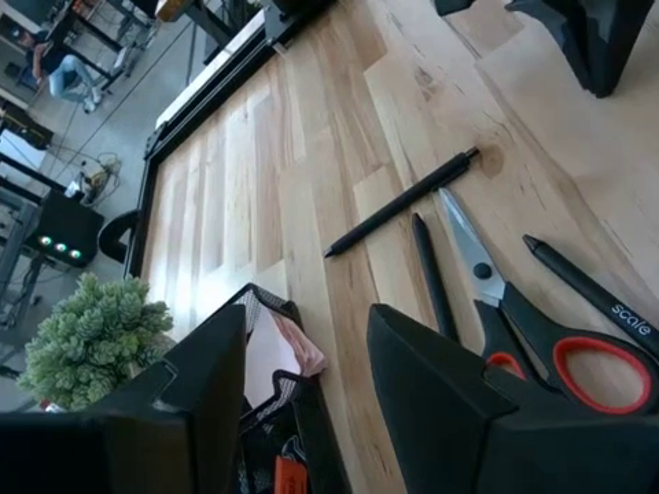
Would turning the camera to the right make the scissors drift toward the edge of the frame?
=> no
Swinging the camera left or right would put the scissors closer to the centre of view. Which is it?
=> right
